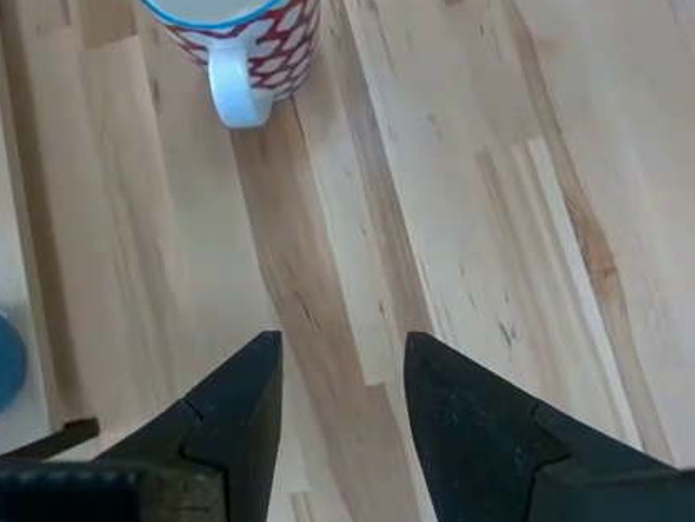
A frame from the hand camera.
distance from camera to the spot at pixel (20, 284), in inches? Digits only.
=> 10.8
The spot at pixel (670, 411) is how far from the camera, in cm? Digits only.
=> 29.4
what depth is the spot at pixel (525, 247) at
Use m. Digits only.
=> 0.308
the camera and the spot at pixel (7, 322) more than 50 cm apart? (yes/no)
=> no
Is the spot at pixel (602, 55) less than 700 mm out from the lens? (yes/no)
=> yes
